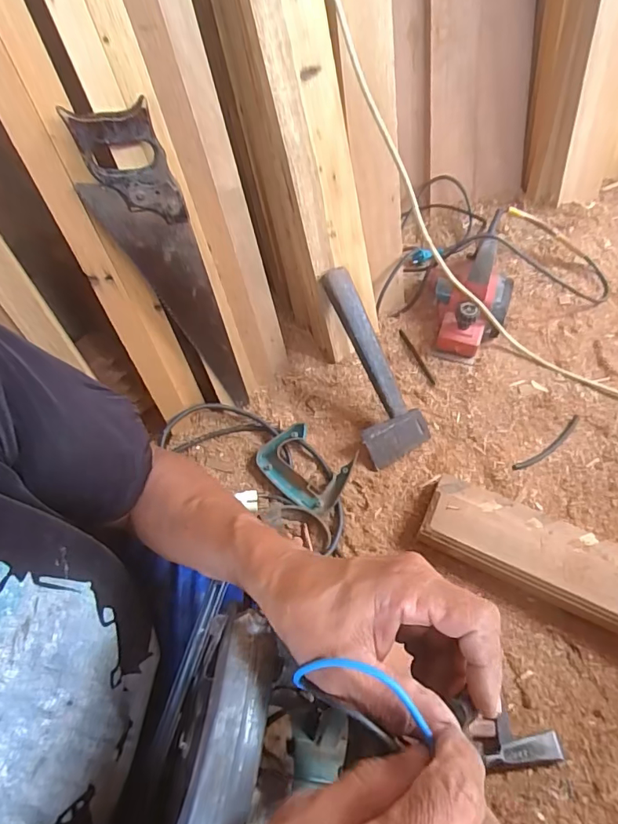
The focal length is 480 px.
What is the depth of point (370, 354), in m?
0.79
